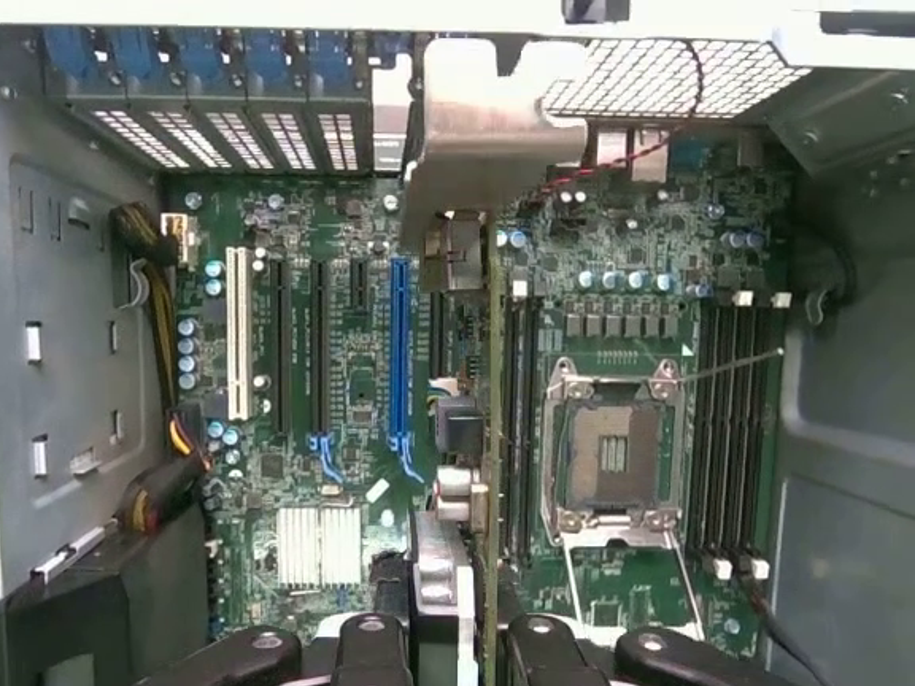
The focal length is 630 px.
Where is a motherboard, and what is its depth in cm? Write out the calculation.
Location: (334, 373)
Edges: (179, 377), (776, 399)
Size in pixels = √((776 - 179)² + (399 - 377)²) = 597 px
True size ≈ 31.8 cm
Distance = focal length × true size / size in pixels = 630 × 31.8 / 597 = 33.6 cm
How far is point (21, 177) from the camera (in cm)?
19.8
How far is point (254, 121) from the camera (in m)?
0.233
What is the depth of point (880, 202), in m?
0.271
